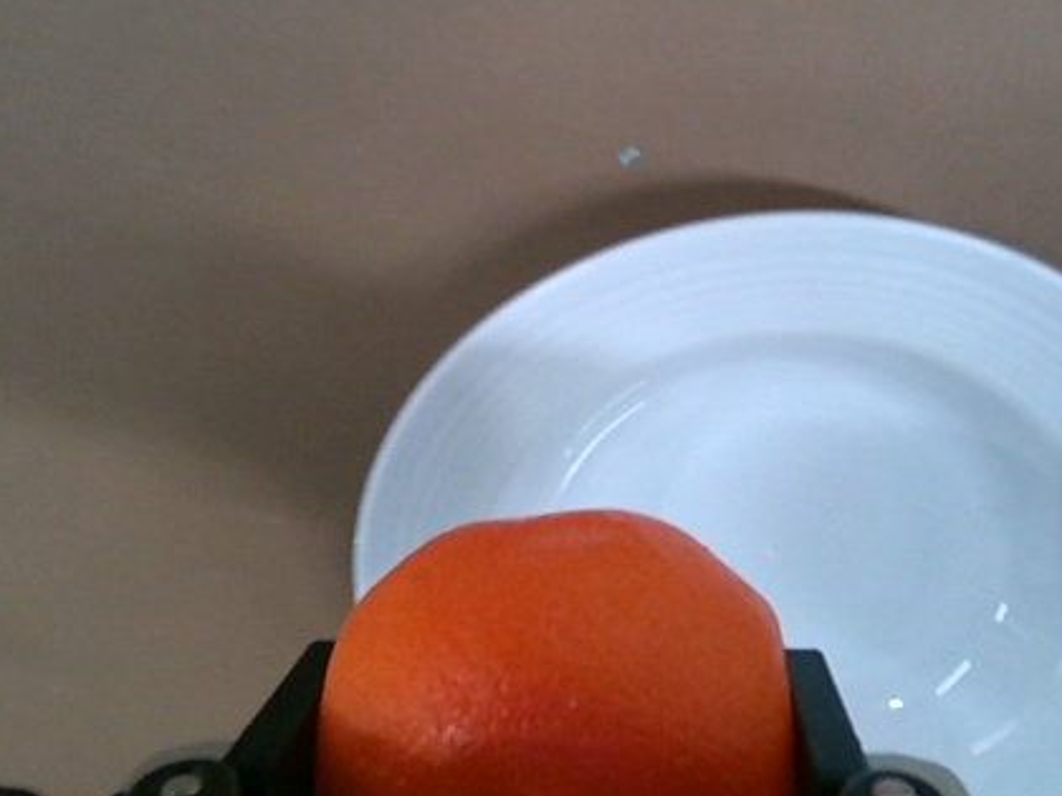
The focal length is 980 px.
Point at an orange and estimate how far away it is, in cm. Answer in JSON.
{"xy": [555, 739], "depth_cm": 11.4}
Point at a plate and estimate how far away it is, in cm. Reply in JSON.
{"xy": [969, 486], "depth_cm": 25.3}
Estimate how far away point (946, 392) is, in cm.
24.1
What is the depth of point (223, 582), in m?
0.293
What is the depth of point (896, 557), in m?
0.265
